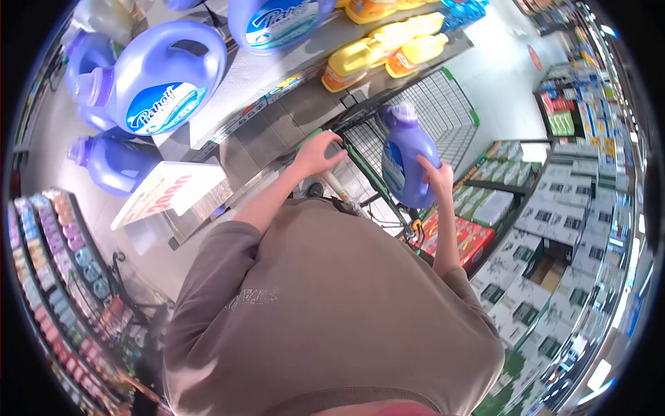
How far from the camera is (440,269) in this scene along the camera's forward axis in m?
0.414

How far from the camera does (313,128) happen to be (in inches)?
24.04

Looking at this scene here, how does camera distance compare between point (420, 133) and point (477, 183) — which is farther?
point (477, 183)

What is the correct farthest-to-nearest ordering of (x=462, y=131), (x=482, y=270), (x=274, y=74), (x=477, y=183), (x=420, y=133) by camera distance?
1. (x=477, y=183)
2. (x=462, y=131)
3. (x=482, y=270)
4. (x=420, y=133)
5. (x=274, y=74)

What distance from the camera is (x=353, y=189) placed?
147.9cm

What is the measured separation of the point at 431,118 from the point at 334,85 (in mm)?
766

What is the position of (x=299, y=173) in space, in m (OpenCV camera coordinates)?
(-0.078, -0.071, 0.466)

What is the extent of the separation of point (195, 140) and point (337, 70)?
0.367 m

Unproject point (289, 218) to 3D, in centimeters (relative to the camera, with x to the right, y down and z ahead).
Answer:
(-9.6, 2.7, 44.6)

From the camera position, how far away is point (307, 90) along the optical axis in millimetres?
594

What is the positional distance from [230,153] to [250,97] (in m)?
0.238

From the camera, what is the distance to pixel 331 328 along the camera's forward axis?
0.652 ft

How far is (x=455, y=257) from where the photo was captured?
0.416 m

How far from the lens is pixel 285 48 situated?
0.357m

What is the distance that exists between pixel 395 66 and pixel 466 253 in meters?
0.986

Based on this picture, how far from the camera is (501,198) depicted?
3.576ft

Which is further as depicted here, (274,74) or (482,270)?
(482,270)

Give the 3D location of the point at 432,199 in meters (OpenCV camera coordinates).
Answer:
(0.265, -0.018, 0.535)

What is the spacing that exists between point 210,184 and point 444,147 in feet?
3.462

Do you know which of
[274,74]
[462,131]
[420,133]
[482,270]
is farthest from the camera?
[462,131]

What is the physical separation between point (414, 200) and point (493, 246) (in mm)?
761

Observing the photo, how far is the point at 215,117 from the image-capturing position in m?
0.375

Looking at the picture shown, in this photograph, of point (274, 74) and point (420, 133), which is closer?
point (274, 74)
